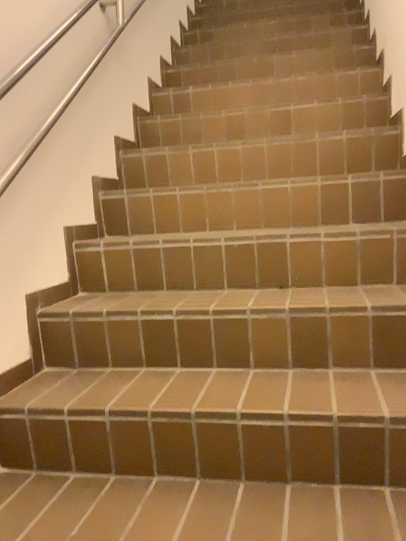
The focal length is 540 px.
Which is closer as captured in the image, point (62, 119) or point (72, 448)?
point (72, 448)

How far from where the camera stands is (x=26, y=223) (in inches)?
63.2

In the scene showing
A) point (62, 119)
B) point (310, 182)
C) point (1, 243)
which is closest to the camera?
point (1, 243)

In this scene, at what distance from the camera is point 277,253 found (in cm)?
173

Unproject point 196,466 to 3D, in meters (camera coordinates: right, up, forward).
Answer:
(-0.02, -0.46, 1.29)

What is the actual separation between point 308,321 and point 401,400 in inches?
12.5

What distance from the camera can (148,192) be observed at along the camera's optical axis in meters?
2.10

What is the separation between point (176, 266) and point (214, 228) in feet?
0.79

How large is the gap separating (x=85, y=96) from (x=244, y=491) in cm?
153

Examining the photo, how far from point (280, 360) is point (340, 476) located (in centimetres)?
35

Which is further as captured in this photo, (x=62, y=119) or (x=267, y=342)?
(x=62, y=119)

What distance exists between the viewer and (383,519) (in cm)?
110

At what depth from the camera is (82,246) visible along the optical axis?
1.86 meters

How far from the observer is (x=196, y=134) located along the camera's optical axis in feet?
8.16

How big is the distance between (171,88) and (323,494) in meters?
2.33

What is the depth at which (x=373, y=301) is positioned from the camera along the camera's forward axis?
59.6 inches

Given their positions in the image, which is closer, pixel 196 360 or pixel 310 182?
pixel 196 360

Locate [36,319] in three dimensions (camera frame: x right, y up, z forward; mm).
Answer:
(-492, -145, 1606)

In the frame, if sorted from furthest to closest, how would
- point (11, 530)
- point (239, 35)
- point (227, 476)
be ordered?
point (239, 35), point (227, 476), point (11, 530)

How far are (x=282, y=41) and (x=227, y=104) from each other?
94cm

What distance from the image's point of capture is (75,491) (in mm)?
1290

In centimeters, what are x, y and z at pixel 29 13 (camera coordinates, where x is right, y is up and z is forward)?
(-53, 79, 164)

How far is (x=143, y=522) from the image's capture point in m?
1.13
